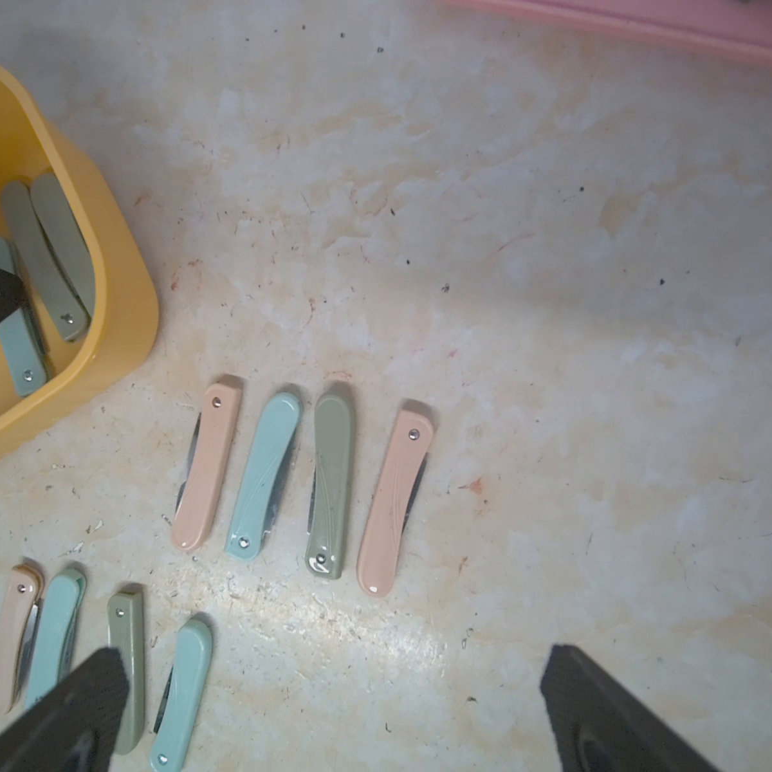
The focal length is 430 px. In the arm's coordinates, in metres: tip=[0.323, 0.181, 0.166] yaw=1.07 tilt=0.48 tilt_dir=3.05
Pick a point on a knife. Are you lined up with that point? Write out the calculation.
Knife: pixel (267, 462)
Where the gripper would land: (395, 497)
Offset right in the image ≈ -0.075 m
Offset up in the image ≈ 0.016 m
Image right, in the arm's axes = (cos(yaw), sin(yaw)) = (cos(1.07), sin(1.07)) = (0.480, 0.877)
Image up, in the arm's axes = (-sin(yaw), cos(yaw)) = (-0.877, 0.480)
Move = offset right * image right + offset up * image up = -0.075 * (0.480, 0.877) + 0.016 * (-0.877, 0.480) = (-0.050, -0.058) m
Goal = tip + move = (0.323, 0.181) + (-0.050, -0.058) = (0.273, 0.123) m
Distance to move = sqrt((-0.050)^2 + (-0.058)^2) = 0.077 m
Lined up (within 0.02 m)? 0.077 >= 0.02, so no
